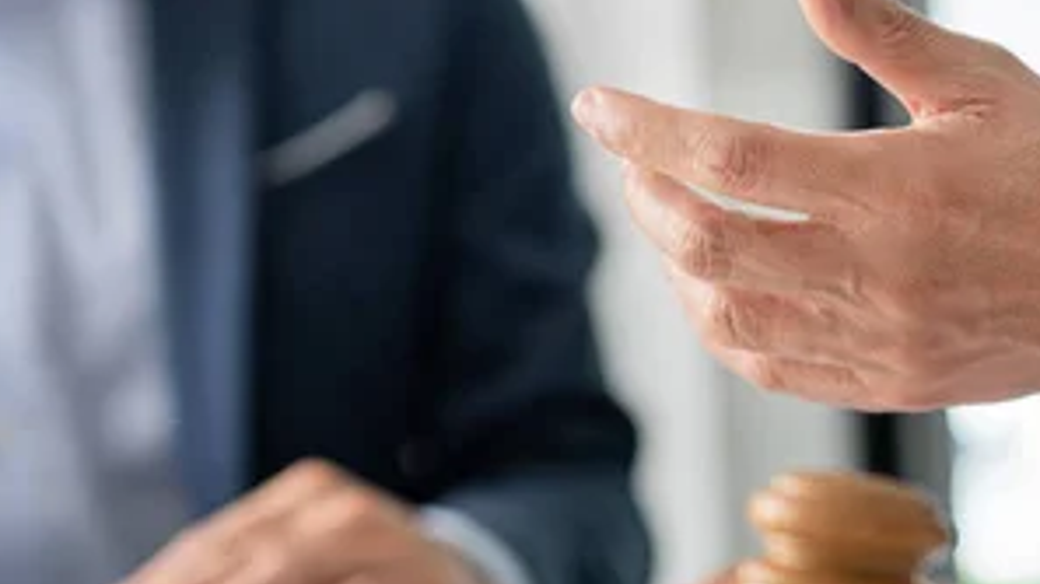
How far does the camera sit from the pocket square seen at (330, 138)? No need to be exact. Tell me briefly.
Depth: 1.7 m.
